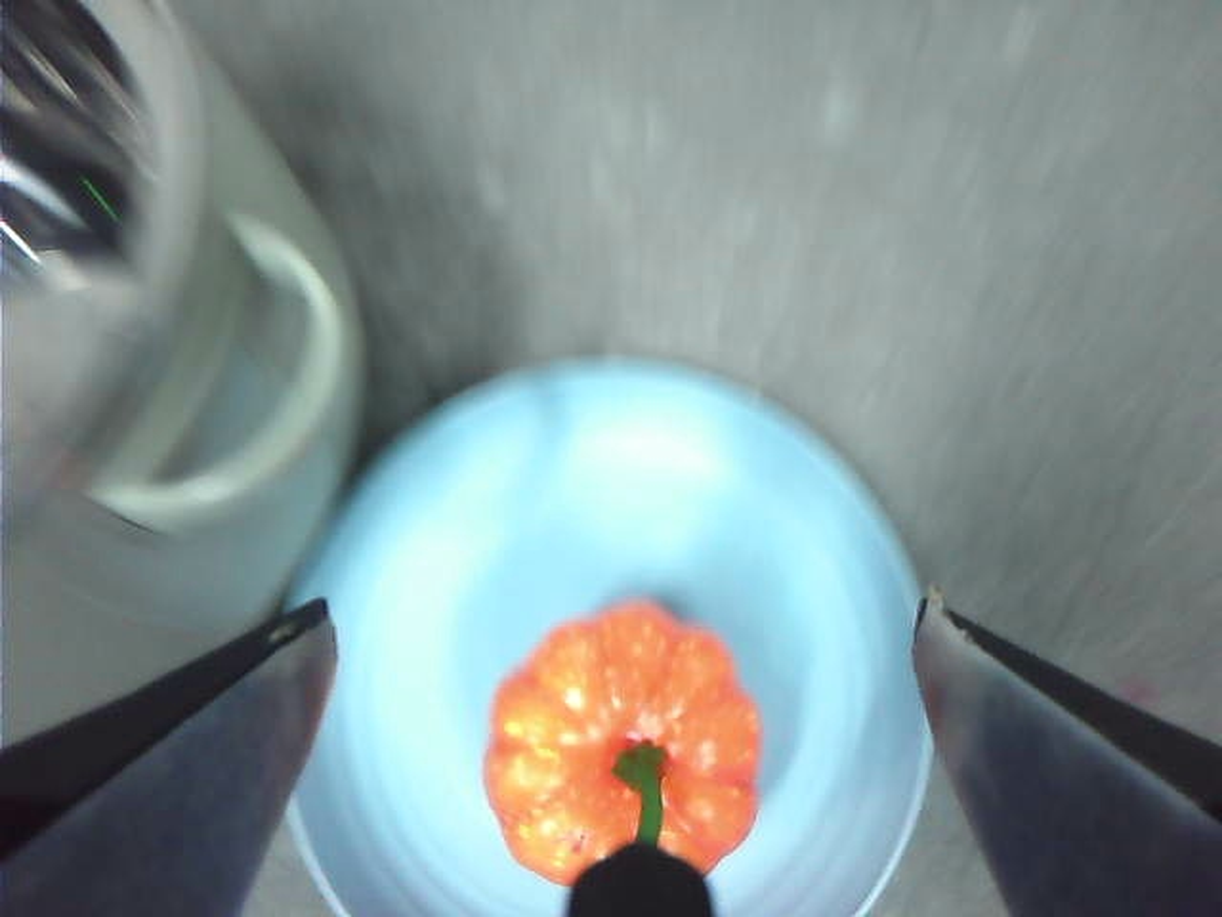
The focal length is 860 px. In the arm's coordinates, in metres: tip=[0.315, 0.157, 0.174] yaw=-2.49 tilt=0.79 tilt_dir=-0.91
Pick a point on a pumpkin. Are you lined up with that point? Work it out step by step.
Pumpkin: at (625, 725)
Spot straight below the gripper: (627, 713)
Offset right in the picture ≈ 0.000 m
Offset up in the picture ≈ -0.002 m
Picture right, in the arm's axes = (cos(yaw), sin(yaw)) = (cos(-2.49), sin(-2.49)) = (-0.795, -0.606)
Picture up, in the arm's axes = (-sin(yaw), cos(yaw)) = (0.606, -0.795)
Move = offset right × picture right + offset up × picture up = 0.000 × (-0.795, -0.606) + (-0.002) × (0.606, -0.795) = (-0.001, 0.002) m
New position = tip + move = (0.315, 0.157) + (-0.001, 0.002) = (0.314, 0.159) m
Distance to move = √((-0.001)² + 0.002²) = 0.002 m
Lined up (within 0.02 m)? 0.002 < 0.02, so yes
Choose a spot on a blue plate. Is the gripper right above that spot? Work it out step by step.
Blue plate: at (569, 488)
Spot straight below the gripper: (627, 713)
Offset right in the picture ≈ -0.021 m
Offset up in the picture ≈ 0.084 m
Picture right, in the arm's axes = (cos(yaw), sin(yaw)) = (cos(-2.49), sin(-2.49)) = (-0.795, -0.606)
Picture up, in the arm's axes = (-sin(yaw), cos(yaw)) = (0.606, -0.795)
Move = offset right × picture right + offset up × picture up = -0.021 × (-0.795, -0.606) + 0.084 × (0.606, -0.795) = (0.068, -0.054) m
New position = tip + move = (0.315, 0.157) + (0.068, -0.054) = (0.383, 0.103) m
Distance to move = √(0.068² + (-0.054)²) = 0.087 m
Lined up (within 0.02 m)? 0.087 ≥ 0.02, so no
